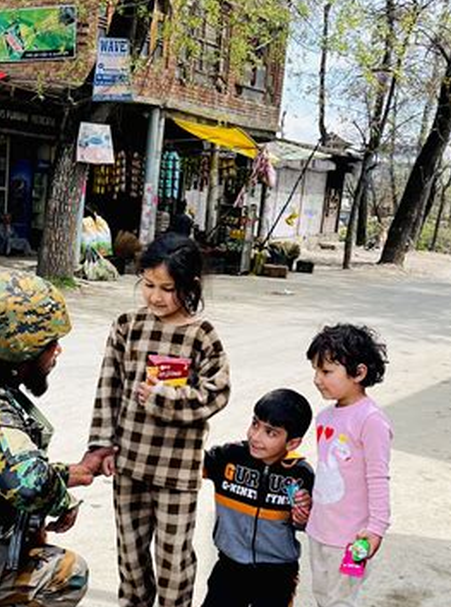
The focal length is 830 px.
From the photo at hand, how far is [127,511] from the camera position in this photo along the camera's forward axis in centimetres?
301

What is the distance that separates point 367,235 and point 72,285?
68.2 ft

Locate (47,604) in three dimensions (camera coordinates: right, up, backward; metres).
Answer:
(-0.54, -0.92, -2.53)

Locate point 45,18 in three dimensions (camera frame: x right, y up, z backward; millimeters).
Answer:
(-3358, 5328, -15368)

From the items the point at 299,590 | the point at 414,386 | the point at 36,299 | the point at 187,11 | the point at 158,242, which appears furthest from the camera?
the point at 187,11

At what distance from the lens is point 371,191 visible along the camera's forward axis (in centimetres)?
3660

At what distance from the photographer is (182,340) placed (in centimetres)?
291

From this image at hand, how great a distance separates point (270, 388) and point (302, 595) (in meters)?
3.66

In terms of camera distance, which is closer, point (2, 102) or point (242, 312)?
point (242, 312)

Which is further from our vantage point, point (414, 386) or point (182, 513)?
point (414, 386)

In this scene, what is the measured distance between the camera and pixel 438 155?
73.0 ft

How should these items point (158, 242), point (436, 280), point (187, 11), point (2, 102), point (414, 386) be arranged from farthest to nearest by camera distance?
1. point (436, 280)
2. point (2, 102)
3. point (187, 11)
4. point (414, 386)
5. point (158, 242)

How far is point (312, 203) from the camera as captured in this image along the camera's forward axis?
3044 cm

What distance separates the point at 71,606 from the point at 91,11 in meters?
13.9

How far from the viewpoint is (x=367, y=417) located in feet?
9.26

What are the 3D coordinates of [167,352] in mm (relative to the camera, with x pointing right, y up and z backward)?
(-204, -171, -2906)

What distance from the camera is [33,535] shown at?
2.59m

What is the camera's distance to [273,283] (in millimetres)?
16810

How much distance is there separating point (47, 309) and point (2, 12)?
1508 cm

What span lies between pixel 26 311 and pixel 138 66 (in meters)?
10.1

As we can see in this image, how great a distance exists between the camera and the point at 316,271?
2057 cm

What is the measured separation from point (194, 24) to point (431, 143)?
12066mm

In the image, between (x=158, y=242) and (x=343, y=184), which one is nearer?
(x=158, y=242)
